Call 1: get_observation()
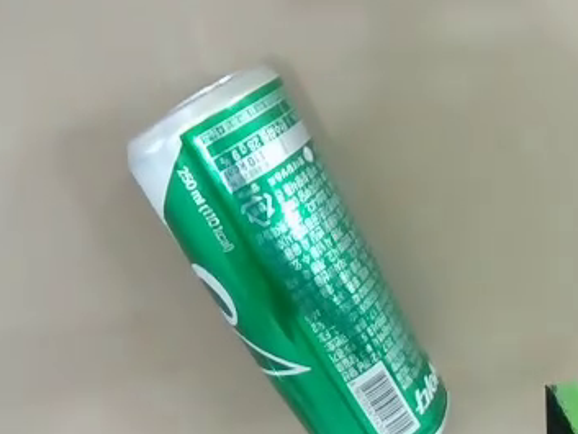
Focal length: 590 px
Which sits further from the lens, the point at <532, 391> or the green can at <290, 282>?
The point at <532, 391>
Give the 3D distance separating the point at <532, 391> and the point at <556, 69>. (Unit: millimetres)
Approximately 137 mm
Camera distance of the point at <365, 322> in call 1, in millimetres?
Approximately 177 mm
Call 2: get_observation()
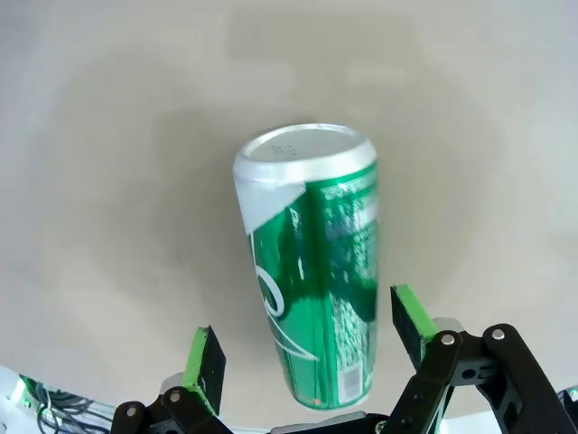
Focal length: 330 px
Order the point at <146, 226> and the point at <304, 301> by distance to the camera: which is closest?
The point at <304, 301>
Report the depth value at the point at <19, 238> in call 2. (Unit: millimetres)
Approximately 163 mm
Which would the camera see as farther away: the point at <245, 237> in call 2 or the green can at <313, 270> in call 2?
The point at <245, 237> in call 2
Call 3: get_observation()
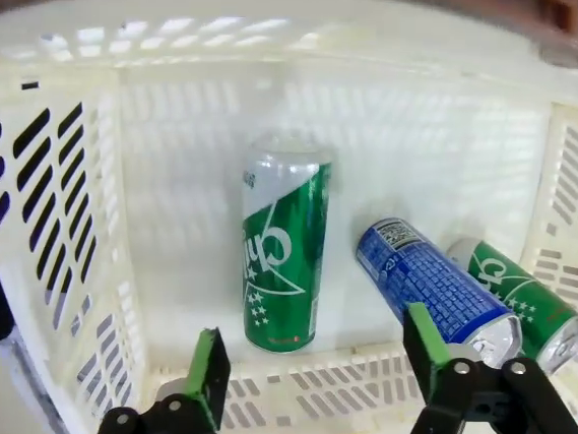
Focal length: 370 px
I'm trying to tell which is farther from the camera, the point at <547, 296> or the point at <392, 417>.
The point at <392, 417>
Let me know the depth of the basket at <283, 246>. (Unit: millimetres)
Approximately 217 mm
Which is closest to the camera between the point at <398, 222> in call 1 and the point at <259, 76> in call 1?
The point at <259, 76> in call 1
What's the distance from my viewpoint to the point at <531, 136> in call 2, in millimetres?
Approximately 137 mm
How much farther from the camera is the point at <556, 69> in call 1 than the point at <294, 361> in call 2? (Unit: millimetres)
55 mm
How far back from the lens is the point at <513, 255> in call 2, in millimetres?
Approximately 174 mm
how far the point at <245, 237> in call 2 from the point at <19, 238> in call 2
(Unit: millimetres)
Approximately 156 mm
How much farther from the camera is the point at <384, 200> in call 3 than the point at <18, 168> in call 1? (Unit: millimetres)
55 mm
